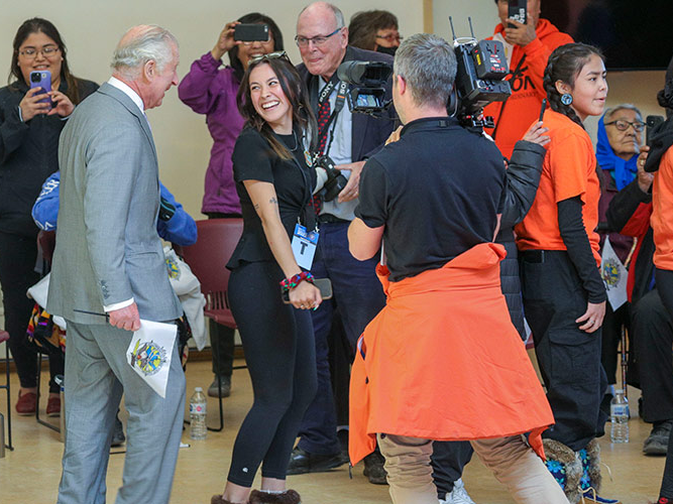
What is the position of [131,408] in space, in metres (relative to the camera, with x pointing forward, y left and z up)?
(5.15, 0.56, -0.43)

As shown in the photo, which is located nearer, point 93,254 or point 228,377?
point 93,254

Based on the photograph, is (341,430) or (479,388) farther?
(341,430)

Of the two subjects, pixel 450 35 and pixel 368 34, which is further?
pixel 450 35

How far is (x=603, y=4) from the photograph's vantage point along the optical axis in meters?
12.1

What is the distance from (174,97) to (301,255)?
5.80 m

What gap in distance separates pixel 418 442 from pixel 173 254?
3961 millimetres

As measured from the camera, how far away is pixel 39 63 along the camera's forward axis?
876 centimetres

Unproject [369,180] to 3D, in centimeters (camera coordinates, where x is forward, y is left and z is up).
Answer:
(448, -8, 17)

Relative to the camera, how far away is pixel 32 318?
831 centimetres

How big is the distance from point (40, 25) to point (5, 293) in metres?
1.30

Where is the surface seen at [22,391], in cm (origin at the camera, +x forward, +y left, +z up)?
(927, 155, -69)

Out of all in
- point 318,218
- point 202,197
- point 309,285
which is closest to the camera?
point 309,285

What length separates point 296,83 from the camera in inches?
238

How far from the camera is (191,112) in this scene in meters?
11.7

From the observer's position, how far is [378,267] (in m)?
4.83

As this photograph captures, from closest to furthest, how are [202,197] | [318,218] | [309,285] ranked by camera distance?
[309,285] < [318,218] < [202,197]

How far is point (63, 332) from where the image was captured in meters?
8.09

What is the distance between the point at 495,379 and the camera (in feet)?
14.7

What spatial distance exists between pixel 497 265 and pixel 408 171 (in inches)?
15.4

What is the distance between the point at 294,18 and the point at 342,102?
5.21 metres

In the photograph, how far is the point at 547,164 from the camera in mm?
6033

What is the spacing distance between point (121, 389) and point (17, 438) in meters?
3.04
